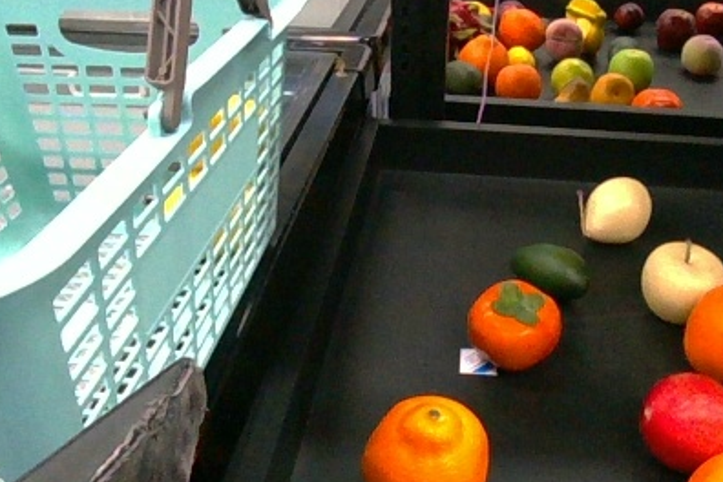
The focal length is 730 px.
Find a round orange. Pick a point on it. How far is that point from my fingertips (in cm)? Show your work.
Where the fingertips would meet: at (492, 388), depth ≈ 10.2 cm
Round orange: at (426, 451), depth ≈ 50.2 cm
Ahead = object depth - fingertip depth = 50.2 - 10.2 = 40.0 cm
Right of the fingertips ≈ -1.0 cm
Down from the fingertips ≈ 12.8 cm
Distance = √(ahead² + right² + down²) = √(40.0² + (-1.0)² + 12.8²) = 42.0 cm
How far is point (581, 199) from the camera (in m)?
0.948
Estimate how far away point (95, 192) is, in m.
0.257
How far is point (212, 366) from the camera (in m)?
0.449
